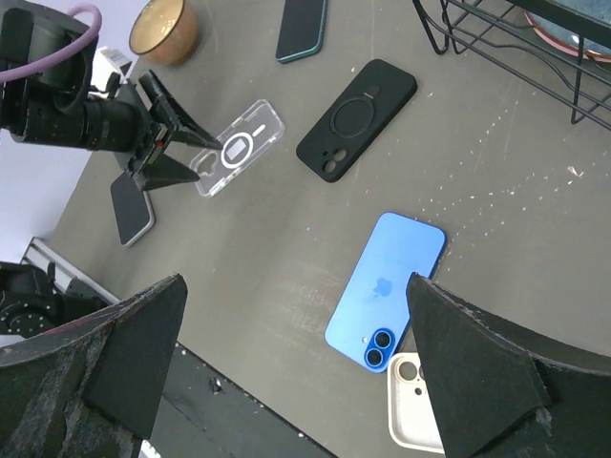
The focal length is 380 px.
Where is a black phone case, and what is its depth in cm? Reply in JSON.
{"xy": [383, 88], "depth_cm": 42.3}
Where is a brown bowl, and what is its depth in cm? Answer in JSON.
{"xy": [164, 31], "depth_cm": 65.3}
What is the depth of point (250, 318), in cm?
43.2
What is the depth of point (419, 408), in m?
0.316
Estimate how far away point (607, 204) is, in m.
0.295
